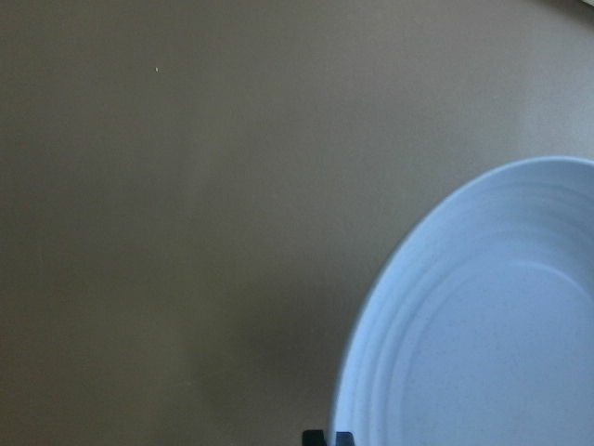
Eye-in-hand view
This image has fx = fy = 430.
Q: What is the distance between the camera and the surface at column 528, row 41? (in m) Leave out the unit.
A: 0.31
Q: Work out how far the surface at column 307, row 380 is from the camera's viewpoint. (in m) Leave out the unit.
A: 0.25
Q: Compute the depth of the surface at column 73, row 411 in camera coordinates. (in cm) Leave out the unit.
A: 21
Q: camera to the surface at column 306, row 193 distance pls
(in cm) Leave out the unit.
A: 25
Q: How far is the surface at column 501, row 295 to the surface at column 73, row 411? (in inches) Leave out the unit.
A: 8
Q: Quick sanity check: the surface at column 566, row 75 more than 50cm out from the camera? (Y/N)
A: N
